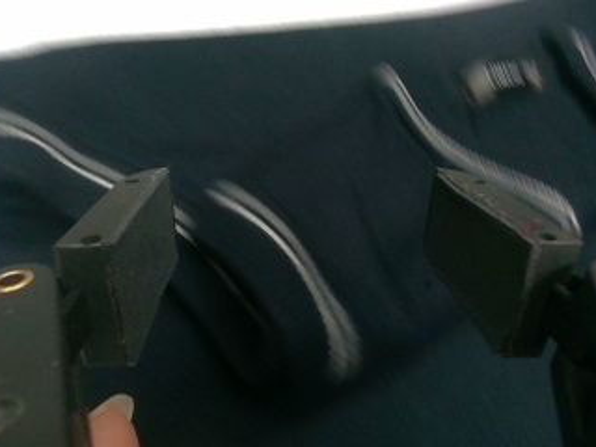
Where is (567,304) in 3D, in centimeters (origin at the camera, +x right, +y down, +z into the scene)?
(4.8, 1.4, 7.3)

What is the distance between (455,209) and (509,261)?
0.020m

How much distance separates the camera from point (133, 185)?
93 mm

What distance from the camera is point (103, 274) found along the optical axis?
7.0 cm

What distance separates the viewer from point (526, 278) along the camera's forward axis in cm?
7.6

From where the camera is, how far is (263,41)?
0.234 metres

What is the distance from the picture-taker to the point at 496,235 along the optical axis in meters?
0.083

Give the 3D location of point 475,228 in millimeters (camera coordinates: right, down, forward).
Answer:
(39, 1, 89)

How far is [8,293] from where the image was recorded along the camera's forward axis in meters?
0.063

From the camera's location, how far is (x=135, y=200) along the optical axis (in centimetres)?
8.5

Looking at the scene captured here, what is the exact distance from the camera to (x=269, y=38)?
23.6cm

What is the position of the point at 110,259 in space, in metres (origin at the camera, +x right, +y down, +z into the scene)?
(-0.033, 0.006, 0.070)

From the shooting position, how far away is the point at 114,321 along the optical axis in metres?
0.073
